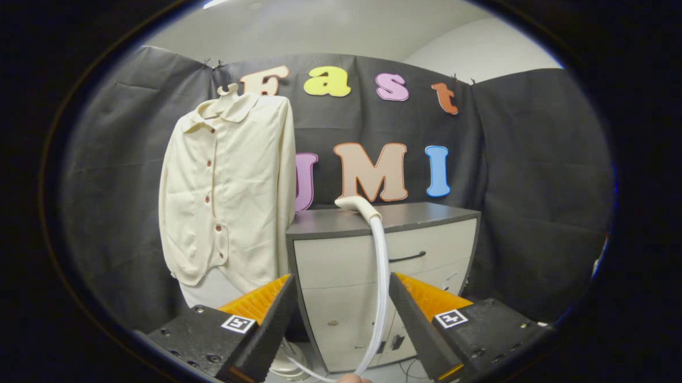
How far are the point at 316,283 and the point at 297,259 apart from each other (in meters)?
0.08

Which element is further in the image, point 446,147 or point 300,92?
point 446,147

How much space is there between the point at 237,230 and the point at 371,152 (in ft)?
2.22

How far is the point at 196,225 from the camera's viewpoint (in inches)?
14.62

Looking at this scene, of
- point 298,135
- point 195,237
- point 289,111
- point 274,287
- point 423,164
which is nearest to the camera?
point 274,287

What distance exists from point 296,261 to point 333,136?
0.65 metres

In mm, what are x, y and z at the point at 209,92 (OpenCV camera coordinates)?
(-739, -653, 708)

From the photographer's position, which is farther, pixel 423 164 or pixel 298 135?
pixel 423 164

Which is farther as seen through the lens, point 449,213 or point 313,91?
point 313,91

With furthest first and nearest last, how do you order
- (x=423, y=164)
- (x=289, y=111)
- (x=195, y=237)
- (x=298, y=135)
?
(x=423, y=164) → (x=298, y=135) → (x=289, y=111) → (x=195, y=237)

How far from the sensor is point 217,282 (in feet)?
1.17

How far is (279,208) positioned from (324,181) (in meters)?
0.42

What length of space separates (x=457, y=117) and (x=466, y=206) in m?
0.64

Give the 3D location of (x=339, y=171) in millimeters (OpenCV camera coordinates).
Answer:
(-7, -103, 831)

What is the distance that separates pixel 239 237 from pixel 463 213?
59.9 centimetres

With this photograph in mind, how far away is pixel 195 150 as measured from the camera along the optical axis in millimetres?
389

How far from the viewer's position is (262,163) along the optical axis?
0.41 m

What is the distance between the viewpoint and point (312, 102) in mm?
808

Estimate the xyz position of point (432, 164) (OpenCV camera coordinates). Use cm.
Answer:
(48.2, -16.9, 90.6)

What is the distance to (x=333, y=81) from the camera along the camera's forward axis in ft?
2.69

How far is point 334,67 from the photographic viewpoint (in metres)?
0.82

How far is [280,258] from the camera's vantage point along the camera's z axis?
15.95 inches

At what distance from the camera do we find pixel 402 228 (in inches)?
15.93
